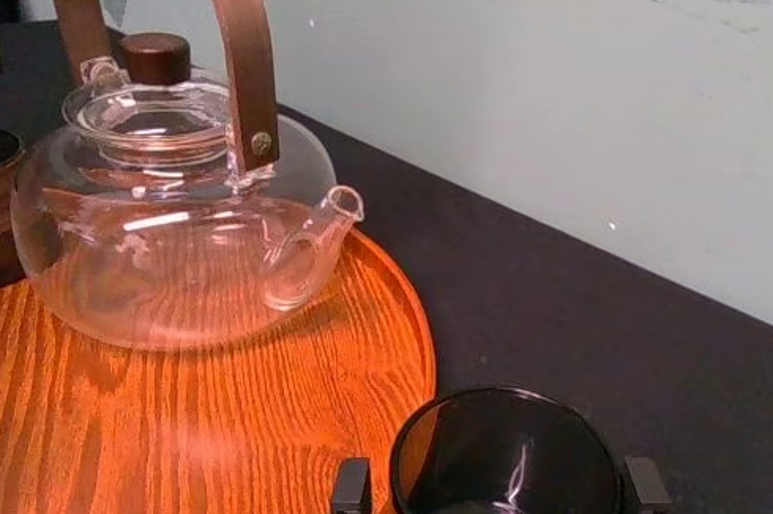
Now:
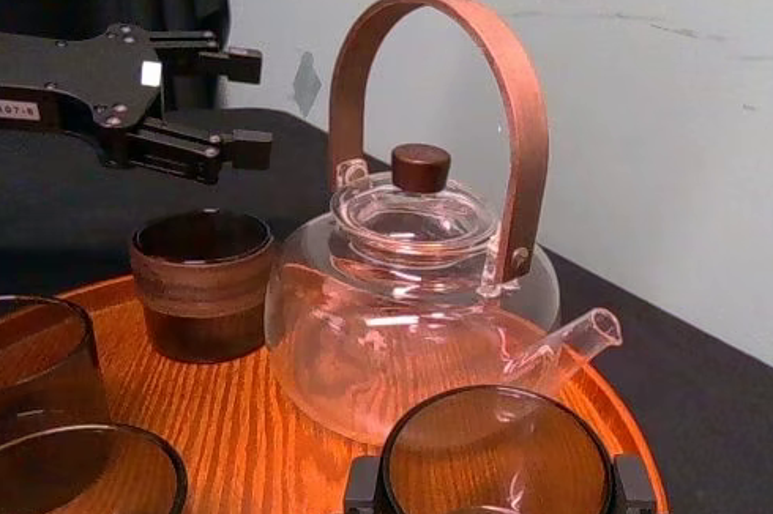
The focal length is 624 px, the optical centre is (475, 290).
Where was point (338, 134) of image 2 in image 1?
[72, 29]
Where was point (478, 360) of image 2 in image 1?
[244, 252]
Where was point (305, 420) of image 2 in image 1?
[80, 337]
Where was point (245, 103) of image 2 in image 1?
[53, 15]
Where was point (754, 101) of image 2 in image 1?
out of view
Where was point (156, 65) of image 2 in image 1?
out of view
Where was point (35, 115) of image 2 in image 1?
out of view
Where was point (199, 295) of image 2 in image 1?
out of view
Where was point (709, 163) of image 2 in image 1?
[504, 41]
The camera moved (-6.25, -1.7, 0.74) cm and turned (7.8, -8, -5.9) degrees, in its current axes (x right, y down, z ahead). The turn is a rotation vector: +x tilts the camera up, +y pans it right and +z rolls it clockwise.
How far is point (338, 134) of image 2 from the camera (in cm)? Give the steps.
Match in image 1: (72, 29)
Lens distortion: small
With the camera's turn undone = (72, 29) rotated by (-7.8, 8, 5.9) degrees = (222, 108)
Disparity in x = 222 - 338 = -116 px
Pixels from centre = 222 - 475 = -253 px
Depth = (focal length * move right - pixels from centre * move ahead) / disparity = (624 * (-6.25) - (-253) * 0.74) / (-116) = (-3900 - (-187.22)) / (-116) = -3712.78 / (-116) = 32.0 cm
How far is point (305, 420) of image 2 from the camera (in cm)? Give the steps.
Match in image 1: (80, 337)
Lens distortion: small
With the camera's turn undone = (80, 337) rotated by (-7.8, 8, 5.9) degrees = (181, 383)
Disparity in x = 181 - 305 = -124 px
Pixels from centre = 181 - 475 = -294 px
Depth = (focal length * move right - pixels from centre * move ahead) / disparity = (624 * (-6.25) - (-294) * 0.74) / (-124) = (-3900 - (-217.56)) / (-124) = -3682.44 / (-124) = 29.7 cm
